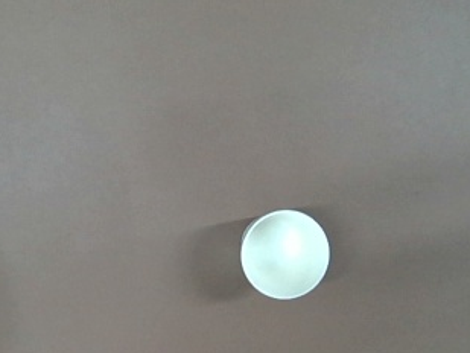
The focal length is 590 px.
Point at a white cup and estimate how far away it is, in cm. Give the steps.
Location: (283, 244)
Endpoints: (241, 254), (329, 254)
Span in the image = 329 - 241 = 88 px
Real span: about 7.6 cm
Distance = focal length * real span / span in the image = 590 * 7.6 / 88 = 51.0 cm
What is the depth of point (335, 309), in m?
0.602
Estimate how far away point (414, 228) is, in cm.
59.1
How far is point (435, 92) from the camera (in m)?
0.573
